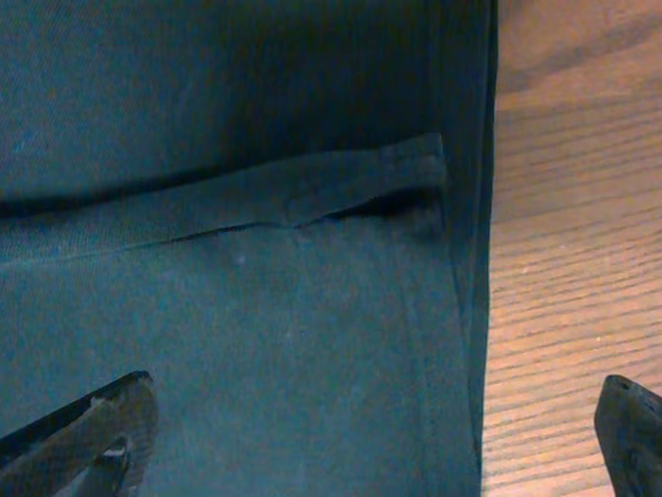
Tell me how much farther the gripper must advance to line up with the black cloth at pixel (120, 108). 7.1 cm
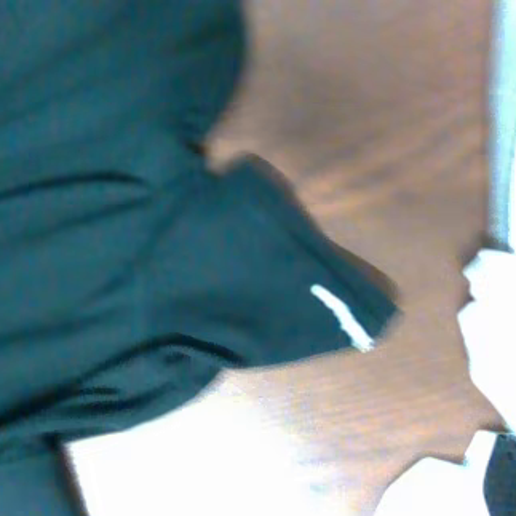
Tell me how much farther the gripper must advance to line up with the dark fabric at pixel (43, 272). 25.8 cm
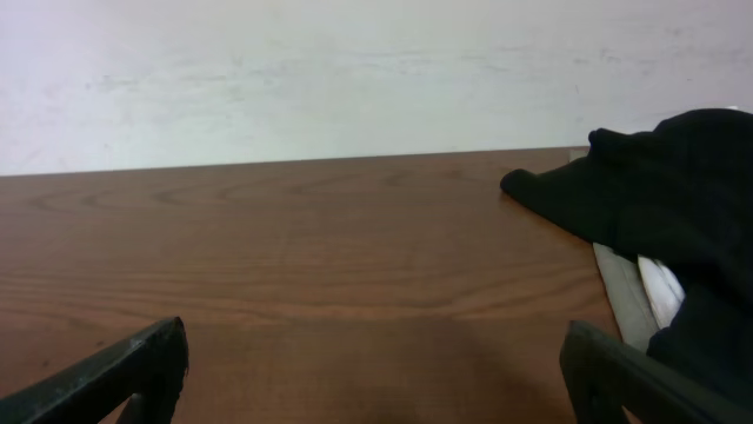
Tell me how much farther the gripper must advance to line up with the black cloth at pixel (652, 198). 28.9 cm
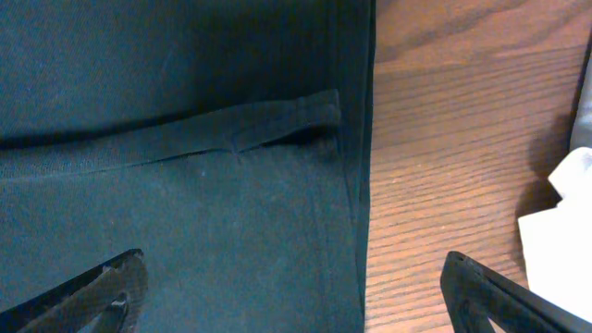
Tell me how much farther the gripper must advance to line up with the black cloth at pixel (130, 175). 5.8 cm
